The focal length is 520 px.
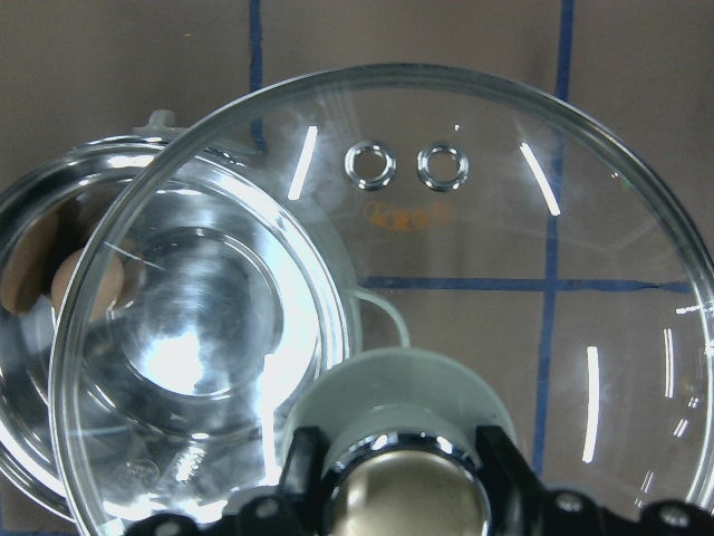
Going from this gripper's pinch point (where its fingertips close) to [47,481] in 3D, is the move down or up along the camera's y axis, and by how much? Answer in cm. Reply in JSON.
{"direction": "down", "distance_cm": 7.5}

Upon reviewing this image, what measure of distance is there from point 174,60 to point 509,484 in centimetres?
39.7

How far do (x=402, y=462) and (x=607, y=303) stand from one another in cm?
36.6

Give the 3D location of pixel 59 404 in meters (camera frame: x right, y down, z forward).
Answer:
(-0.108, 0.050, 0.183)

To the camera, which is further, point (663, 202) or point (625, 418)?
point (625, 418)

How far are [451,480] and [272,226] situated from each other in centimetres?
16.9

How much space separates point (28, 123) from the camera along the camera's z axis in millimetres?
411

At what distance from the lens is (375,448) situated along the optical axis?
128 mm

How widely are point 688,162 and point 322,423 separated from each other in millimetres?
405

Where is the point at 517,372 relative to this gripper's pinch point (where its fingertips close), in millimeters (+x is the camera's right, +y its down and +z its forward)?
(120, 32, 282)

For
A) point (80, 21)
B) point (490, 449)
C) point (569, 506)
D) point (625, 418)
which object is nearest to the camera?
point (569, 506)

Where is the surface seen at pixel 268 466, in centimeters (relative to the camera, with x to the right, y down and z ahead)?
(-5.9, 12.4, 31.7)

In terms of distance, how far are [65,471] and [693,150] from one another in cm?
47.0

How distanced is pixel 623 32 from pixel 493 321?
0.820 feet

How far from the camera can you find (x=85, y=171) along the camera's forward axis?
0.30 metres

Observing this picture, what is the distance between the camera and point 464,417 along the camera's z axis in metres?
0.15

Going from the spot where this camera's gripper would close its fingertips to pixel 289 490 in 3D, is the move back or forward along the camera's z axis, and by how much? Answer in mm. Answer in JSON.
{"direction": "back", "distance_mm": 41}

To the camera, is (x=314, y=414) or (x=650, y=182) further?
(x=650, y=182)

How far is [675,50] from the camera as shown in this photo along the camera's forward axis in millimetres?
404

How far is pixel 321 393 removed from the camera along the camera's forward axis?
15.1 cm

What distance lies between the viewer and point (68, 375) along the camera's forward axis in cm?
18.2

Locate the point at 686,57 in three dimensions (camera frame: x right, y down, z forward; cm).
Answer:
(25.5, -16.4, 40.5)

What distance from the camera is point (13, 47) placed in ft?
1.32

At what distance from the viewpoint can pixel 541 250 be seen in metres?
0.43

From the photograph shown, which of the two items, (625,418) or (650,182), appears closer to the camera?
(650,182)

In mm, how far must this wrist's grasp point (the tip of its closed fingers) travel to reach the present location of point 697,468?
122

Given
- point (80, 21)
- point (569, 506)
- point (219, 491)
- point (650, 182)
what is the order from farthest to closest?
point (80, 21), point (219, 491), point (650, 182), point (569, 506)
